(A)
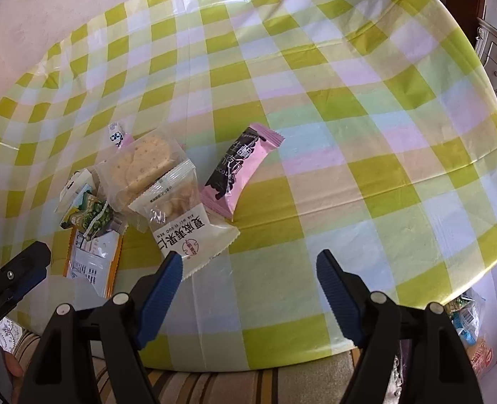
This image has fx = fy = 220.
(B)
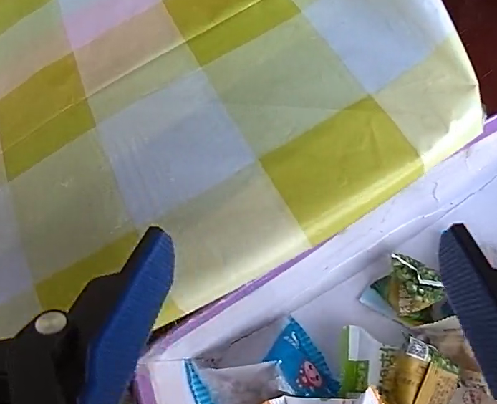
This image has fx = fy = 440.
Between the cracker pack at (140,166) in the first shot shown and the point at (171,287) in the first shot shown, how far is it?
0.118 metres
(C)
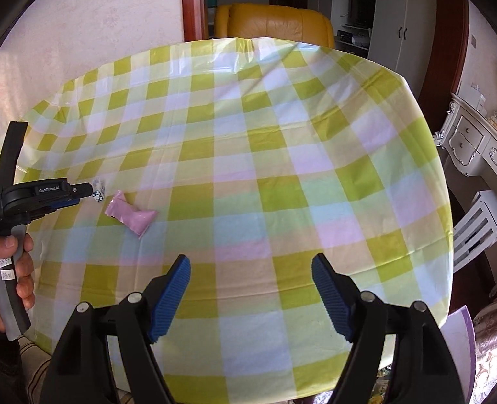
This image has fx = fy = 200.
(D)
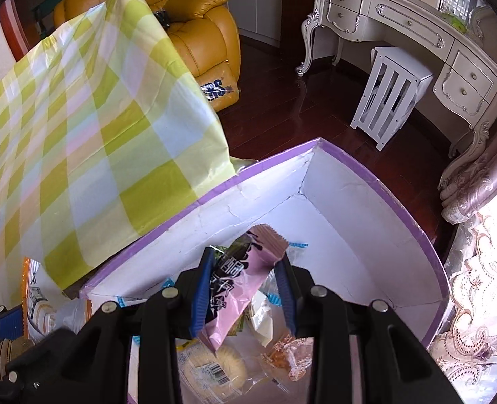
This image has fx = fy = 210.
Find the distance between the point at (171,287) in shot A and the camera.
0.096 metres
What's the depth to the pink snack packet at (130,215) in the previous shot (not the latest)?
0.212 metres
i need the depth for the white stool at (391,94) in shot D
0.684 metres
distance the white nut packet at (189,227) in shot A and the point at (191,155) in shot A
0.084 metres
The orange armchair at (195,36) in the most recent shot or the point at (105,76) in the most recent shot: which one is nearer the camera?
The point at (105,76) in the most recent shot
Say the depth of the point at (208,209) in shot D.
0.203 metres
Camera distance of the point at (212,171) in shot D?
0.164 metres
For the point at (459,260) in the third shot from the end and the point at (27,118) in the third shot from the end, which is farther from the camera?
The point at (27,118) in the third shot from the end
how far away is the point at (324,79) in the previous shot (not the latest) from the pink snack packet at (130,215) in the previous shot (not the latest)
0.416 metres
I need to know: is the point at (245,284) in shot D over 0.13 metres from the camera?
No
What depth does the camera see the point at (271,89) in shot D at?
1.190 metres
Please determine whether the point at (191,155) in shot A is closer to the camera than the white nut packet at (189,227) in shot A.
No
